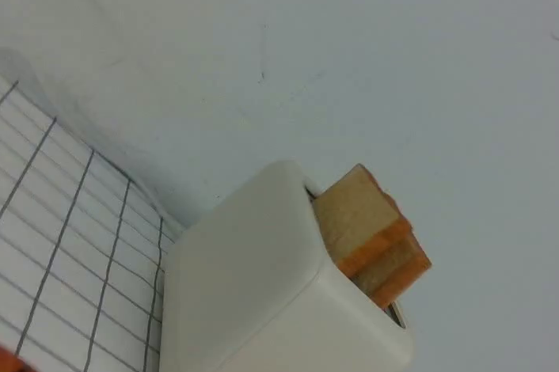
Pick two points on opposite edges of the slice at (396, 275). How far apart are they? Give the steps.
Actual size: about 3.1 cm
Edge pixels: (381, 255), (406, 288)
Size in pixels = sqrt((406 - 381)^2 + (288 - 255)^2) = 41 px
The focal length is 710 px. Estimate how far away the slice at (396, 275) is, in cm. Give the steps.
Distance = focal length * actual size / size in pixels = 710 * 3.1 / 41 = 53.7 cm
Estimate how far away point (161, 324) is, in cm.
60.6
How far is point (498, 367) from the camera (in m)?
0.971
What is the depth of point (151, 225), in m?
0.727
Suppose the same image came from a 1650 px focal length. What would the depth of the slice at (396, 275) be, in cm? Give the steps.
Distance = focal length * actual size / size in pixels = 1650 * 3.1 / 41 = 124.8 cm
